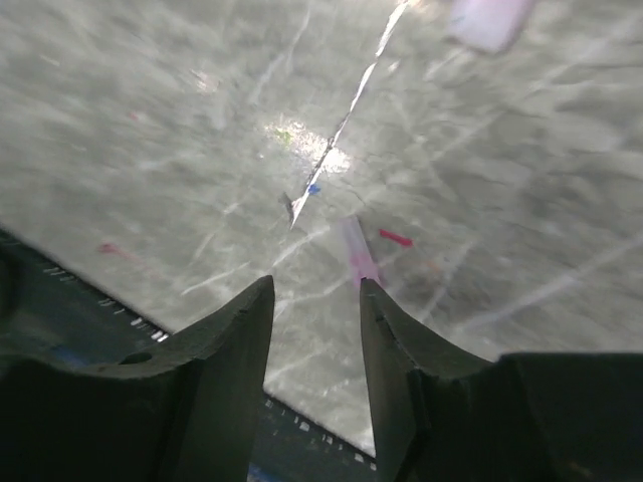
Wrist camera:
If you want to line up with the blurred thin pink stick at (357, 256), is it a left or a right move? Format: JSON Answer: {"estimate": "right"}
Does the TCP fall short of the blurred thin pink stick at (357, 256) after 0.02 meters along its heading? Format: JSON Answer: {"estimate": true}
